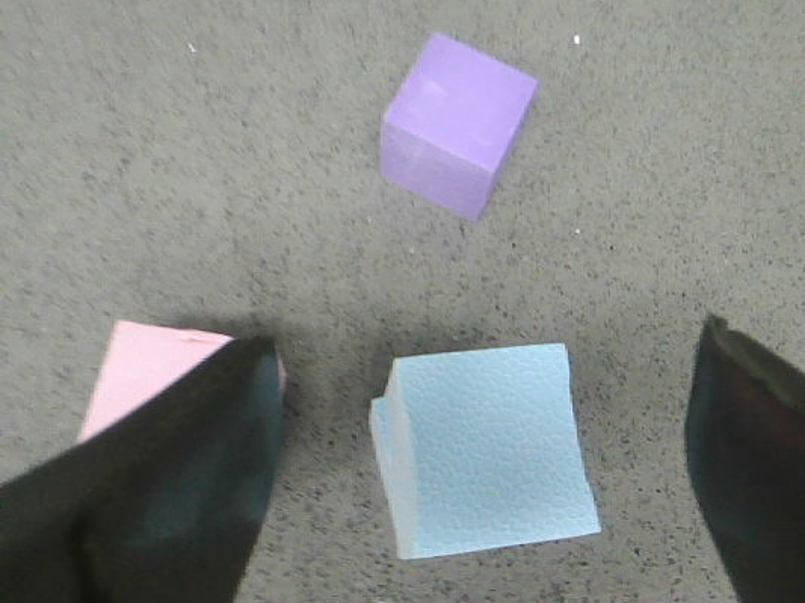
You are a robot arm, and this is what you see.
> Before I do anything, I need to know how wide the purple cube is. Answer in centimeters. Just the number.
5.9
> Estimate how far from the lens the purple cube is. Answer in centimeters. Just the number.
35.5
